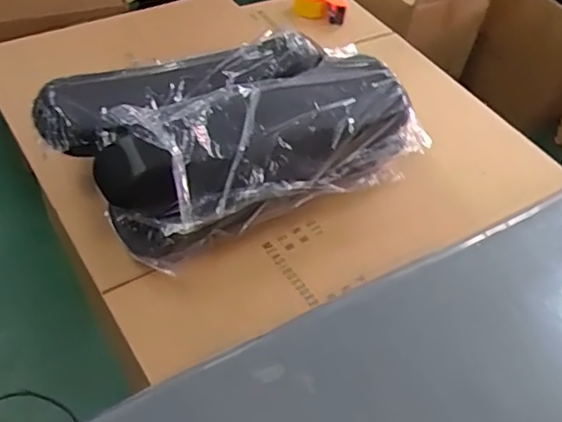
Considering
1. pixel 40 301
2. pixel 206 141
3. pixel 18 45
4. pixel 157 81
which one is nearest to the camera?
pixel 206 141

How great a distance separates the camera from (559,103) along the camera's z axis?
7.118ft

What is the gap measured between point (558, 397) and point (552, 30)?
1.56 m

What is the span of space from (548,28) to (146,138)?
150.6 cm

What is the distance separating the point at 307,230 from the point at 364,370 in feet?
1.50

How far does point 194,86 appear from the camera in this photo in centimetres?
107.2

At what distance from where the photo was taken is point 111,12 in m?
1.48

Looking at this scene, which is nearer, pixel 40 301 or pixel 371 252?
pixel 371 252

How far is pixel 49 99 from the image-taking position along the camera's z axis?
97.7 cm

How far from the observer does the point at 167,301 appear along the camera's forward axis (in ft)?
3.35

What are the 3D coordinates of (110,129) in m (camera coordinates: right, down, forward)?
(-0.296, -0.141, 0.995)

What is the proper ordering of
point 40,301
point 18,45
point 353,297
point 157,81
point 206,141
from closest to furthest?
point 353,297
point 206,141
point 157,81
point 18,45
point 40,301

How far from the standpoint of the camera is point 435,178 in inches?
49.15

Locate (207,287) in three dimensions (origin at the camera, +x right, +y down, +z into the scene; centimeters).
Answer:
(-13.2, 13.7, 103.4)

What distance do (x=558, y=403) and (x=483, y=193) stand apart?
2.242ft

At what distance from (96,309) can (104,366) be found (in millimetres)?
142

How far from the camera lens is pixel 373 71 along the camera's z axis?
1.09 m

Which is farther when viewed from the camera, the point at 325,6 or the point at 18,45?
the point at 325,6

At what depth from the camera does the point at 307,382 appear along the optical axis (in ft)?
2.09

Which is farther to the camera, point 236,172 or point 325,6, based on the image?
point 325,6

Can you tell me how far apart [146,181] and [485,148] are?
2.588 ft

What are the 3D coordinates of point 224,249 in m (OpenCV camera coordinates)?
(-0.100, 0.069, 1.022)

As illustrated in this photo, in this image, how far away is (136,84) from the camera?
1067mm
